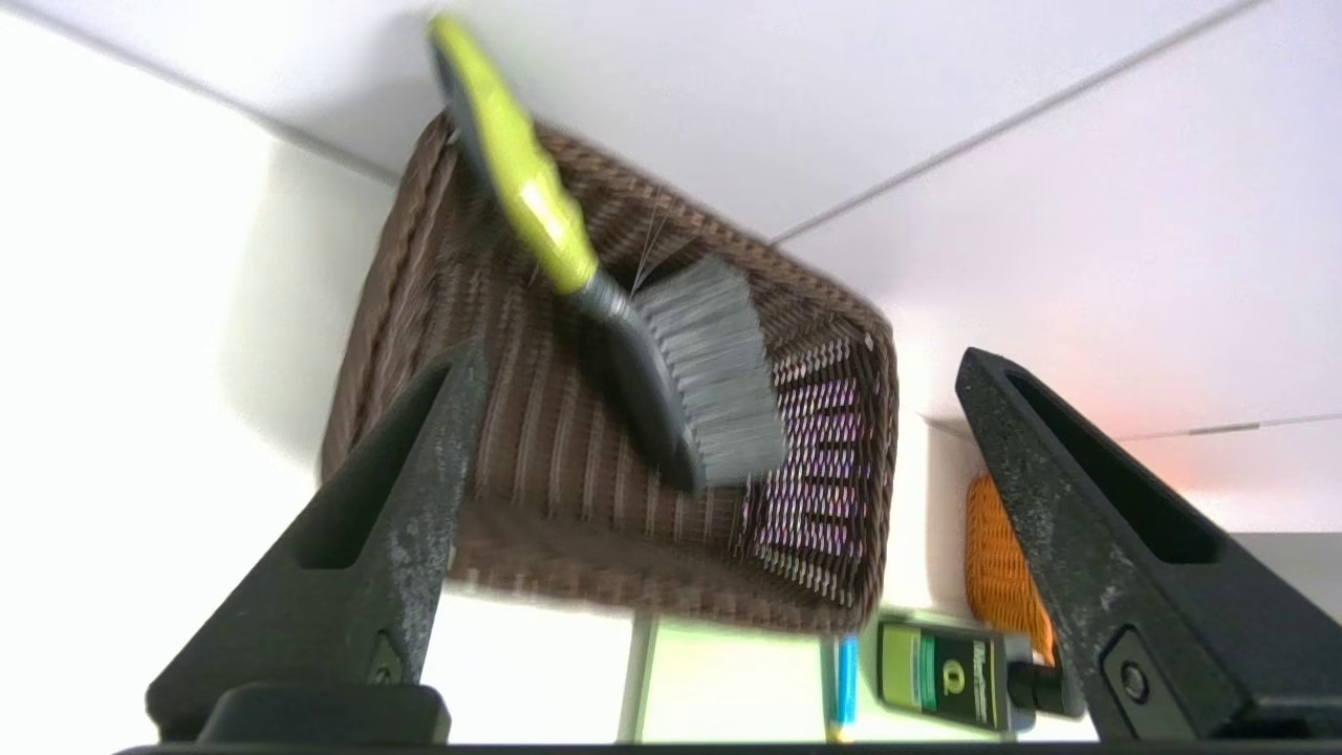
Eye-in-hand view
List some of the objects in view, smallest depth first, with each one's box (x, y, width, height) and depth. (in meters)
green and black brush: [430, 15, 357, 478]; 0.360 m
brown woven basket: [322, 116, 575, 517]; 0.382 m
green and black bottle: [876, 617, 209, 115]; 0.432 m
blue pen: [829, 635, 30, 106]; 0.469 m

